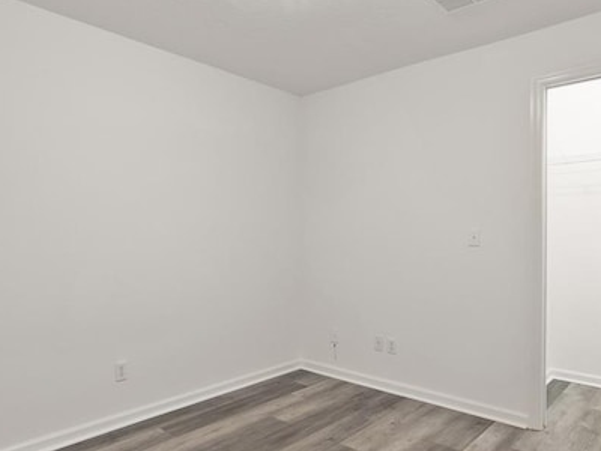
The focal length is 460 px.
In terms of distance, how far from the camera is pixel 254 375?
3871 millimetres

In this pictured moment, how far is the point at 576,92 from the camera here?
408cm

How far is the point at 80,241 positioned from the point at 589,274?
4.03m

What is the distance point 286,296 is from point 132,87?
2.23m

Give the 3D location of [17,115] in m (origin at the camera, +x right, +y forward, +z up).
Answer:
(-1.60, 2.50, 0.62)

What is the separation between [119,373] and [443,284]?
2.39 meters

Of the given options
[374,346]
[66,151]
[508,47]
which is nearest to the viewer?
[66,151]

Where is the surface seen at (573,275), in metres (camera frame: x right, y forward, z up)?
(2.34, 4.13, -0.44)

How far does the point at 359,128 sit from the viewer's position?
400 cm

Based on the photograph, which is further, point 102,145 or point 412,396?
point 412,396

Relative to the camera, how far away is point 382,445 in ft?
9.01

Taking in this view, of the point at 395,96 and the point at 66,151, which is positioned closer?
the point at 66,151

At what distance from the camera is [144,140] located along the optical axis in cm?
314

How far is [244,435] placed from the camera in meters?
2.83

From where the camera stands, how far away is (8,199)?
2.44 m

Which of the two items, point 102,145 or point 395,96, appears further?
point 395,96

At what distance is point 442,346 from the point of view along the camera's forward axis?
3.48 meters

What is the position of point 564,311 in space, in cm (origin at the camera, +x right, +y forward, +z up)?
(229, 416, -76)

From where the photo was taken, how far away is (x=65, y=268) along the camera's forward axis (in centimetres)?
267

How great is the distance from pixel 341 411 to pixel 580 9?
294 centimetres

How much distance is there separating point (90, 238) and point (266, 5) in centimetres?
176

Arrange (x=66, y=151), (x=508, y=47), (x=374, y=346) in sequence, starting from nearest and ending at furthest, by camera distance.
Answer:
(x=66, y=151) → (x=508, y=47) → (x=374, y=346)

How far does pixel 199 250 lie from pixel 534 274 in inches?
91.6
